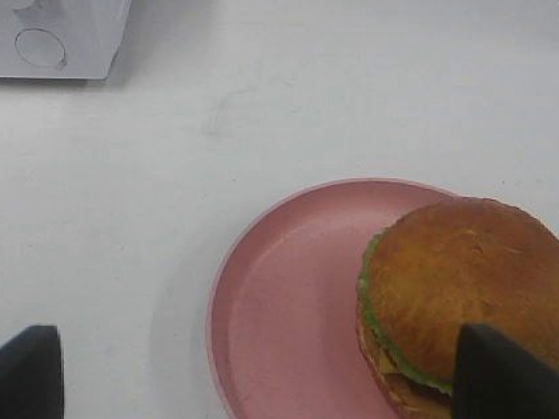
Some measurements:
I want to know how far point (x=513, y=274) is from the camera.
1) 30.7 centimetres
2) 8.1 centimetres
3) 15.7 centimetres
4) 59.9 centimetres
1) 30.7 centimetres
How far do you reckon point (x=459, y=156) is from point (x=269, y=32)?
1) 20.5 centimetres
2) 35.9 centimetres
1) 20.5 centimetres
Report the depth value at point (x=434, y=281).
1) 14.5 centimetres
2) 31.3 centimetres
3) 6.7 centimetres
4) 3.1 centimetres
2) 31.3 centimetres
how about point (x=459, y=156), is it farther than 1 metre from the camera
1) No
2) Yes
1) No
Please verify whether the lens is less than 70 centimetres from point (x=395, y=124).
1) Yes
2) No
1) Yes
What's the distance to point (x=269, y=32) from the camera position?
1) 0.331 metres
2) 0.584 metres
2) 0.584 metres
